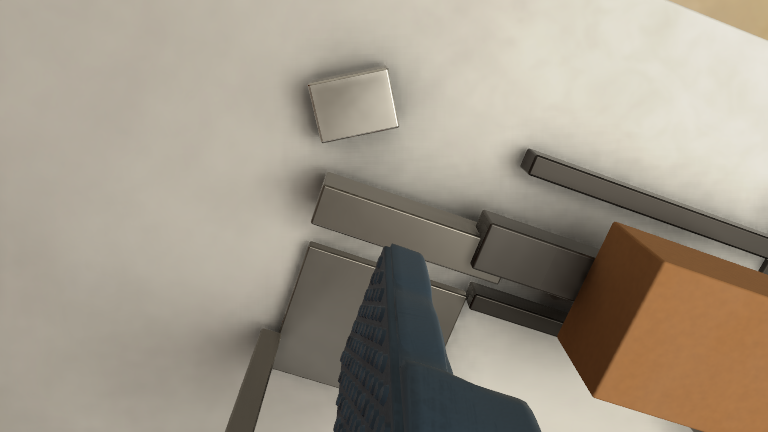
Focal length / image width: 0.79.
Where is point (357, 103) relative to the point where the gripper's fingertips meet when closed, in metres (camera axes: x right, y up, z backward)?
(-0.014, 0.102, -0.301)

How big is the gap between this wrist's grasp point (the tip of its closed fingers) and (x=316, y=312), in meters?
0.377

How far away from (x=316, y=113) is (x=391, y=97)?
0.056 meters

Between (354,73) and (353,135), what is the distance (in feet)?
0.148

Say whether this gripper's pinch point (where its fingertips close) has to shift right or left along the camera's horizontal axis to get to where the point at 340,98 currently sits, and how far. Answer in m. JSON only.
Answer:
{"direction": "left", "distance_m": 0.026}

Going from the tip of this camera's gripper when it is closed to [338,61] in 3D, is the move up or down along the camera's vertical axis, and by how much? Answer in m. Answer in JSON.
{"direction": "up", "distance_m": 0.138}

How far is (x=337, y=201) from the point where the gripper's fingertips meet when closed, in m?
0.298

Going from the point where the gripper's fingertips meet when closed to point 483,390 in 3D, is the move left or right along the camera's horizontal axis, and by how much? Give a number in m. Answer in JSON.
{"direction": "right", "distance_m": 0.020}

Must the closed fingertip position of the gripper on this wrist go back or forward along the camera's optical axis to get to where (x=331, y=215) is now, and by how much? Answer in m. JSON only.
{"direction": "forward", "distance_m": 0.299}

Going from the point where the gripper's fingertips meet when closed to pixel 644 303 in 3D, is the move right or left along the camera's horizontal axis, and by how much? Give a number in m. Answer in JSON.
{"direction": "right", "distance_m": 0.165}

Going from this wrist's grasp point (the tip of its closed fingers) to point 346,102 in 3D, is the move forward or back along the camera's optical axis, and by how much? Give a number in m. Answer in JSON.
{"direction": "forward", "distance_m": 0.301}

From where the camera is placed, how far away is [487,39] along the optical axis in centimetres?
46.0

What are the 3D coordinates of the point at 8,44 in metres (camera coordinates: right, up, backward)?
(-0.280, 0.128, -0.453)

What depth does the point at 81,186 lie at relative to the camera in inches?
19.19

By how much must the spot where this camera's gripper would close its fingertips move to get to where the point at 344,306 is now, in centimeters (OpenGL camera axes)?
(-2.7, -5.6, -36.7)

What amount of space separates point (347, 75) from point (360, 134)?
44 millimetres

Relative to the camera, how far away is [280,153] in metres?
0.483

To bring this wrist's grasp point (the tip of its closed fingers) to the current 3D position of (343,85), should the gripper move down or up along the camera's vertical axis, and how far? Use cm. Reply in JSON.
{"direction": "up", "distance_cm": 11.5}

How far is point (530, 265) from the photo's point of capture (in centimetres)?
44.7

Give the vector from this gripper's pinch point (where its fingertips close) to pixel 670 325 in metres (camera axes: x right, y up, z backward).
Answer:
(0.183, -0.048, -0.232)
